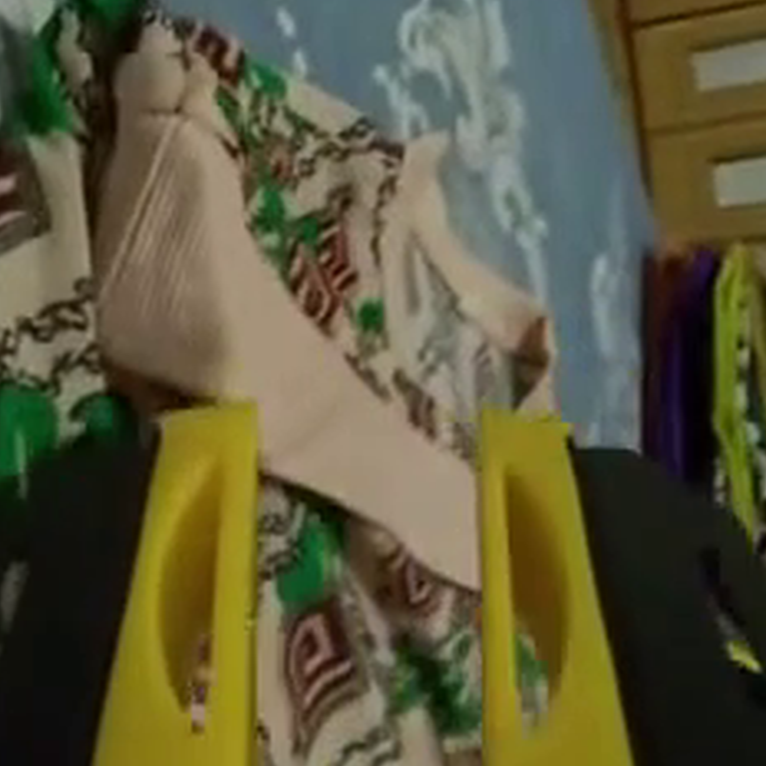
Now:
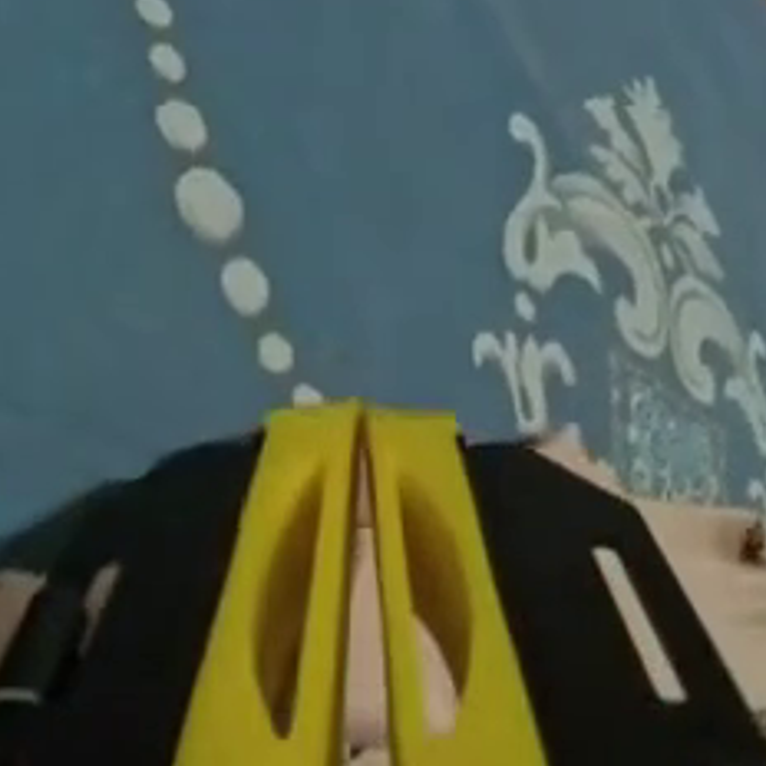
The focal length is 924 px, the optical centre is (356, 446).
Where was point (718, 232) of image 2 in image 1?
[526, 129]
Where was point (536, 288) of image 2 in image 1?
[413, 66]
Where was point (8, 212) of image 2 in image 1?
out of view
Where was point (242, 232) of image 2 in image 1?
out of view
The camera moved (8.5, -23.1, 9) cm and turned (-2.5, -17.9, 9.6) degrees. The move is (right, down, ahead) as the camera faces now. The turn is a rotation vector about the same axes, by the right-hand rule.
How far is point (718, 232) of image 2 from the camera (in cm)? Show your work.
In image 1: (526, 129)
Lens distortion: too large to triangulate
Estimated depth: about 70.2 cm
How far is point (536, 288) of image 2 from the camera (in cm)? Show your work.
In image 1: (413, 66)
Lens distortion: too large to triangulate
Estimated depth: about 49.1 cm
